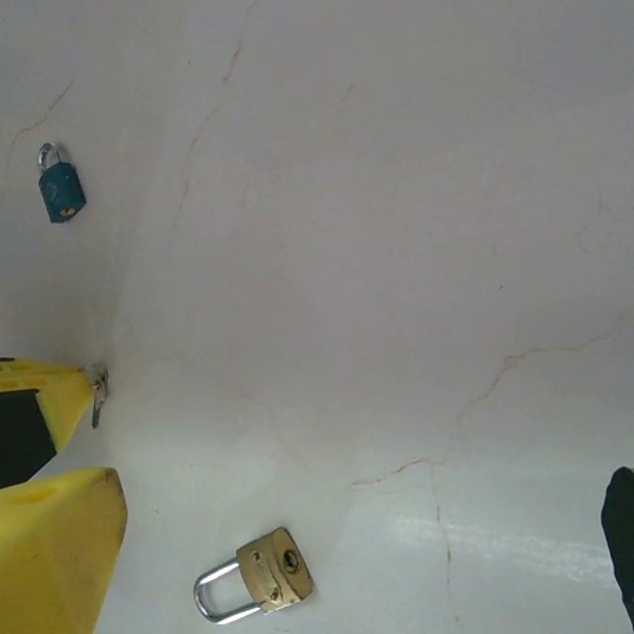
Question: If a person described the small blue padlock at (62, 192) as being to the left of the brass padlock at (271, 565) here, did they get it right?
Answer: yes

Question: If I poke the small blue padlock at (62, 192) on its right side, will it slide toward the centre of the photo?
Answer: no

